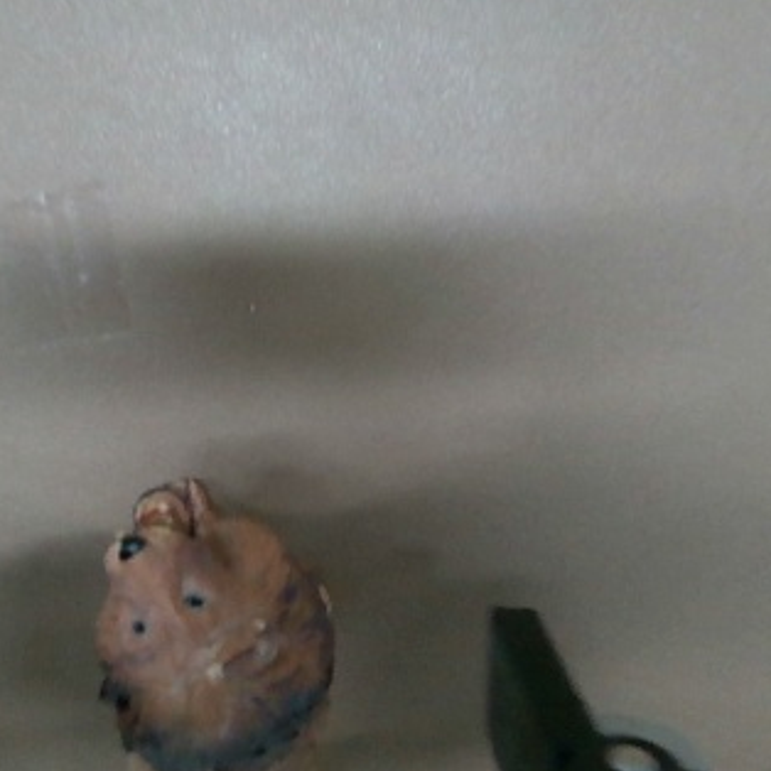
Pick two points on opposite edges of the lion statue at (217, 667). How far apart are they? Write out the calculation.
True size ≈ 3.2 cm
Edge pixels: (101, 667), (335, 667)
Size in pixels = 335 - 101 = 234 px
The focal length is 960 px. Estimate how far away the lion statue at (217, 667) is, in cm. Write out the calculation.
Distance from the camera = focal length · true size / size in pixels = 960 · 3.2 / 234 = 13.1 cm
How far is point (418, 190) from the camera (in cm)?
18.4
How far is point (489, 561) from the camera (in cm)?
19.2
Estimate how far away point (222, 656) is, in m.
0.12
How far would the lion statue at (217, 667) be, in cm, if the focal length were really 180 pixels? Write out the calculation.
Distance from the camera = focal length · true size / size in pixels = 180 · 3.2 / 234 = 2.5 cm
